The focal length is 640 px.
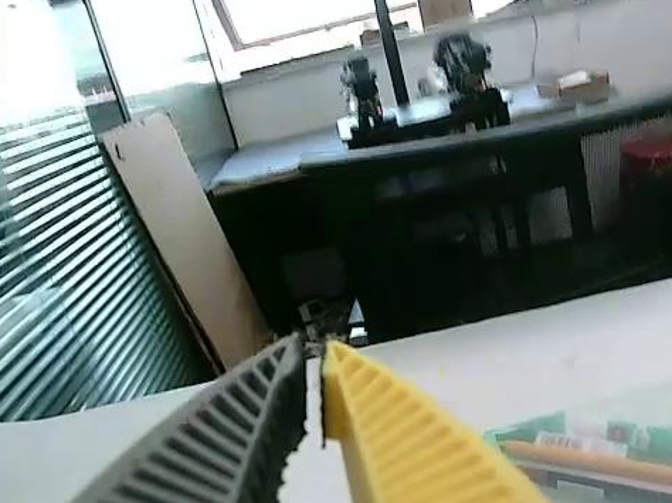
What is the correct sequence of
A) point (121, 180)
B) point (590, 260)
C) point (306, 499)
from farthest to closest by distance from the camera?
point (121, 180) → point (590, 260) → point (306, 499)

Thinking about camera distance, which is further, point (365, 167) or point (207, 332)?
point (207, 332)

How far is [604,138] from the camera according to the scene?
65.9 cm

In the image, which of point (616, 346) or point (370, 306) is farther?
point (370, 306)

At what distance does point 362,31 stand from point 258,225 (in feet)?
2.611

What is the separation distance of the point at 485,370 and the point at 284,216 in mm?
1195

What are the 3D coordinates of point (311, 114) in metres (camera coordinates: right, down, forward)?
(-0.082, -0.451, 2.081)

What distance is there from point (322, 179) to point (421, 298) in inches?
8.72

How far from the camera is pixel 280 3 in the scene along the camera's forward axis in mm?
2085

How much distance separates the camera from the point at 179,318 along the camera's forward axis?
122.3 cm

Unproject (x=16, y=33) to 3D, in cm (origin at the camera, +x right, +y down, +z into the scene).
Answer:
(-48.8, -33.4, 97.5)

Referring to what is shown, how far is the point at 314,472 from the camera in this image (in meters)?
0.504

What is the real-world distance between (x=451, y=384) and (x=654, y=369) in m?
0.161

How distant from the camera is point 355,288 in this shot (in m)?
0.828

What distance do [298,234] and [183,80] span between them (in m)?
0.508

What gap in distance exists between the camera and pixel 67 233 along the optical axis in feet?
3.302

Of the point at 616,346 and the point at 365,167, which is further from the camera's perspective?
the point at 365,167

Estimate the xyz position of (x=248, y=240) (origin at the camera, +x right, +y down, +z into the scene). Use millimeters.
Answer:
(-233, -31, 1712)

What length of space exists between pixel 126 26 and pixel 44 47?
0.374m

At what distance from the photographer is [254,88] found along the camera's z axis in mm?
2047

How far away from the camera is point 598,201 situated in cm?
72.2

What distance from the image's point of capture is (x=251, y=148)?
2.051m

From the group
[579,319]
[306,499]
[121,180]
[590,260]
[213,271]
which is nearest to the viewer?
[306,499]
